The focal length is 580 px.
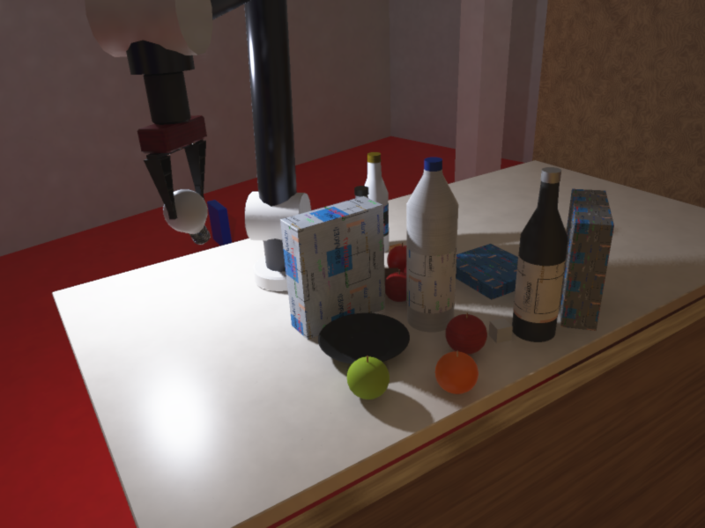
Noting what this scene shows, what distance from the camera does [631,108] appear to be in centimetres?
162.2

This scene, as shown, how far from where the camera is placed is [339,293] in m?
1.060

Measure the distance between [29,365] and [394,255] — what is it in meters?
1.832

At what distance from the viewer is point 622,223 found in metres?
1.464

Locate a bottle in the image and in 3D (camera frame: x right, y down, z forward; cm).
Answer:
[431, 250], at (13.4, -2.3, 98.7)

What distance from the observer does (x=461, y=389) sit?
2.878ft

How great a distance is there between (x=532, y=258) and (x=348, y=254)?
0.315 metres

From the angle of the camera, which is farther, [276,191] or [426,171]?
[276,191]

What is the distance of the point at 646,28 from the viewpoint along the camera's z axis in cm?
152.6

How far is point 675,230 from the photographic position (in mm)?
1412

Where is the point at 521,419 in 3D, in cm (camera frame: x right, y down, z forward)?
(13.7, 12.6, 47.2)

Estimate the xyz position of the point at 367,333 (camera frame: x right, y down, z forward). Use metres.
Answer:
(0.028, 0.127, 1.058)

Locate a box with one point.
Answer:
[585,258]

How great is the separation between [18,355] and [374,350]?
79.38 inches

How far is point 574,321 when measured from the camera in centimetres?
104.5

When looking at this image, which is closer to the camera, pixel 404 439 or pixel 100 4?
pixel 100 4

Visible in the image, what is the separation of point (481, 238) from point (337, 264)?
1.696ft

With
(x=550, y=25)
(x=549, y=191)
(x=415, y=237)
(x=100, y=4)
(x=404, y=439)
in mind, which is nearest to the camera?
(x=100, y=4)

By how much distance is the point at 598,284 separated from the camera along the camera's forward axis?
1.001 m
